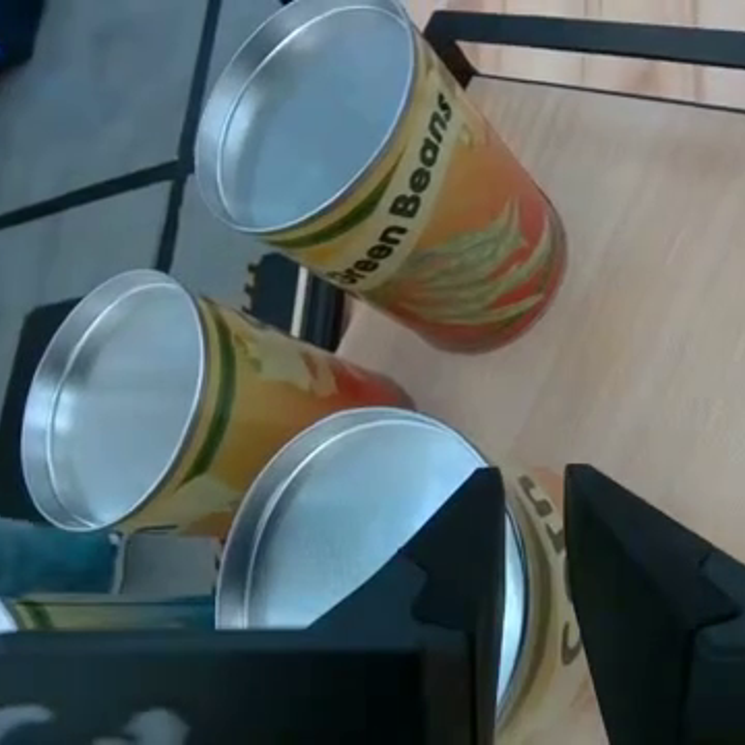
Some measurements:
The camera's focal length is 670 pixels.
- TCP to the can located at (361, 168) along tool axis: 2.3 in
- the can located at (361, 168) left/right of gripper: left
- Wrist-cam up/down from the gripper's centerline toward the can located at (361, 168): up
